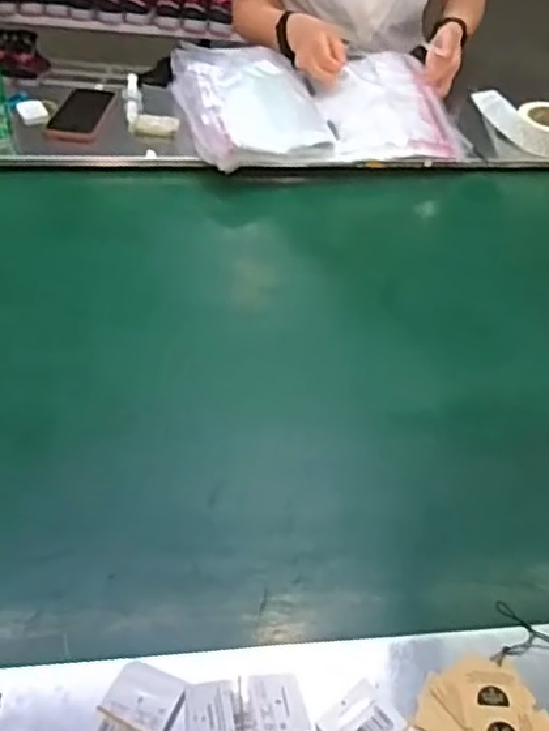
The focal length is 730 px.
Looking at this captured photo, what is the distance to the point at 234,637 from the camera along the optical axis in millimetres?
573

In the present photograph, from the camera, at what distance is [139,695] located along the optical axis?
506mm

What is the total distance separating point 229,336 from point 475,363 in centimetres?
29.2

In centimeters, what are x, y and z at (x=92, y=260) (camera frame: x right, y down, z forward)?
(-22.6, -12.9, 94.5)

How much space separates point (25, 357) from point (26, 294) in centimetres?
11.2

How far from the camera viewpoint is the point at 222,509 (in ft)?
2.23

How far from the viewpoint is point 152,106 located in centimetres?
119.0

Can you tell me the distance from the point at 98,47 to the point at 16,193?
4.934ft

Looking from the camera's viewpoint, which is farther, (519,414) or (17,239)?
(17,239)

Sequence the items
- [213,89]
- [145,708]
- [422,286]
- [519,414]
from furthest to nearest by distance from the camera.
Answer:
1. [213,89]
2. [422,286]
3. [519,414]
4. [145,708]

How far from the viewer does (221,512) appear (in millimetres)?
676

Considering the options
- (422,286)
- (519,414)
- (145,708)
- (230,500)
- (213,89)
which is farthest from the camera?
(213,89)

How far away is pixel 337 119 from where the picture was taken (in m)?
1.14

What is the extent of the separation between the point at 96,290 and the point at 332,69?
0.55 metres

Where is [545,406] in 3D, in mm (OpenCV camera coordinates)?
(294, 45, 775)

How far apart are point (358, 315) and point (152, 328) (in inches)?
9.73

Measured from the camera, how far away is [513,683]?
0.52 meters

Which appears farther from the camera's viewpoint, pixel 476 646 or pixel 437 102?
pixel 437 102

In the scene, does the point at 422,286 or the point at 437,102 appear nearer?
the point at 422,286

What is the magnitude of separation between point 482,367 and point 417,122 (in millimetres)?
461

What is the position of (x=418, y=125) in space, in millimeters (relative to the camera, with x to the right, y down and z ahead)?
(216, -353, 1098)

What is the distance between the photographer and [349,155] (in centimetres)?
107.6

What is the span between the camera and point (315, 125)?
106.1cm
